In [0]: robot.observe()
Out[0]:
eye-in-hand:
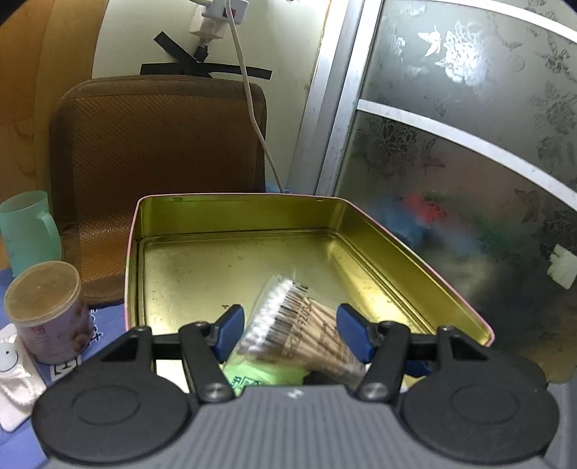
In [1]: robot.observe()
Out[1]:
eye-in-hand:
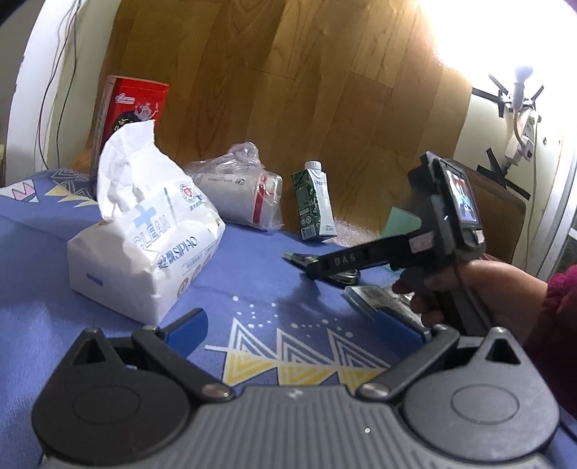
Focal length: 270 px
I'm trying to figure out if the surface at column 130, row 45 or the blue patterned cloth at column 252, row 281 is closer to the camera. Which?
the blue patterned cloth at column 252, row 281
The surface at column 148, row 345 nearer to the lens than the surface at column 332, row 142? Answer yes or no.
yes
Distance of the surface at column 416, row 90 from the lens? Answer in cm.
roughly 41.6 centimeters
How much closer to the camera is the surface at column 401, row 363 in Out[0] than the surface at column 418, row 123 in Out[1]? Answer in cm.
37.2 centimeters
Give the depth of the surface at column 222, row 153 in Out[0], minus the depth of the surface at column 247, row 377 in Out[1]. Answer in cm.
25.4 centimeters
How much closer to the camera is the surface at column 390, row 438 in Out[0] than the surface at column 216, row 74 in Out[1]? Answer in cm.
35.1 centimeters
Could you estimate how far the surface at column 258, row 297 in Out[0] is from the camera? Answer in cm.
roughly 28.5 centimeters
